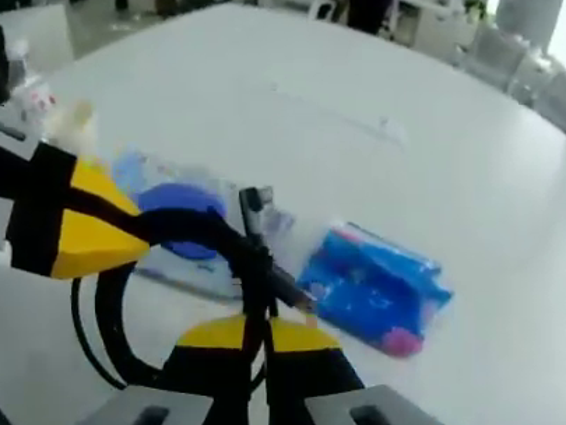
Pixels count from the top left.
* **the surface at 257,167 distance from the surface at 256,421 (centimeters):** 27.5
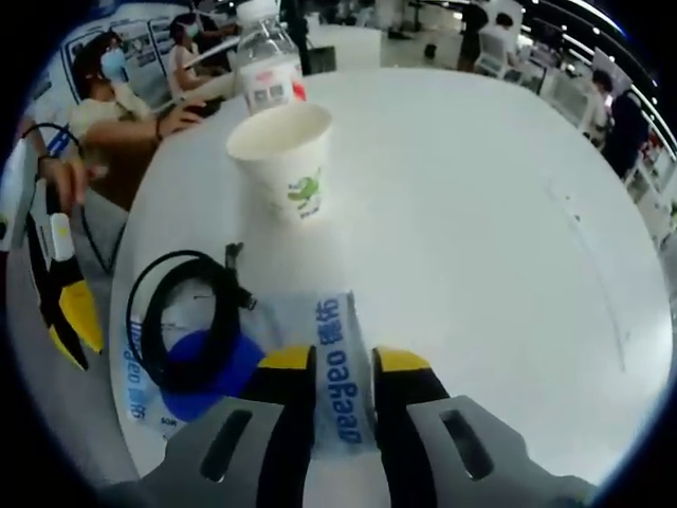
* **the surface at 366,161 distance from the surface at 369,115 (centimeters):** 10.9
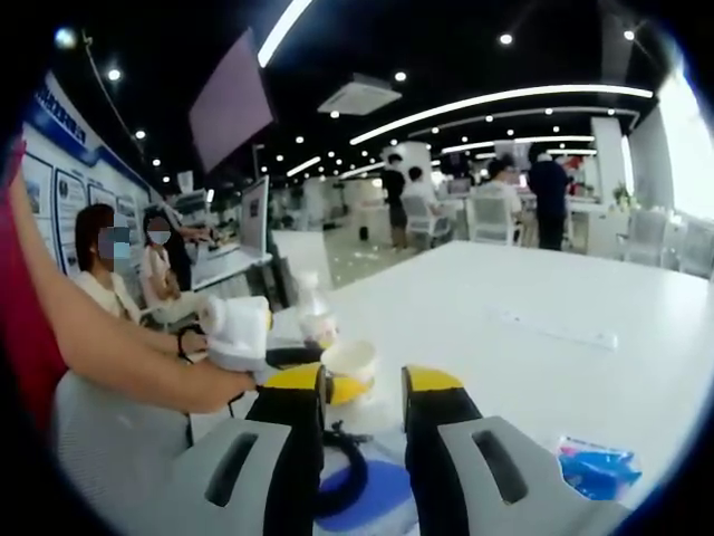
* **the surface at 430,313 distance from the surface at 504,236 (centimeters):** 222.3
